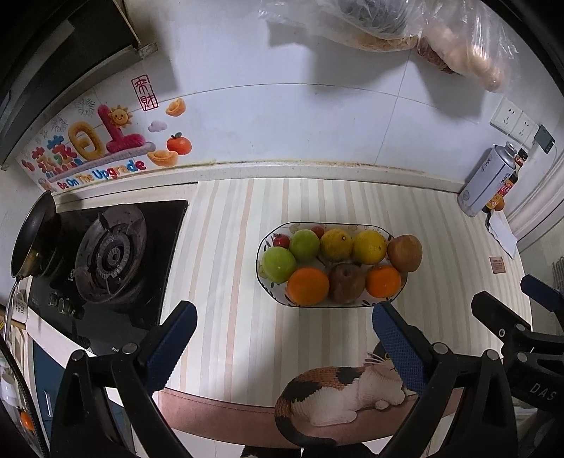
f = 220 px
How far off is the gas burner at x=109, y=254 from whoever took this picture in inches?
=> ~15.4 inches
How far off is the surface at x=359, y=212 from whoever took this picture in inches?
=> ~17.6 inches
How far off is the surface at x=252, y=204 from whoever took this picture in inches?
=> ~18.2 inches
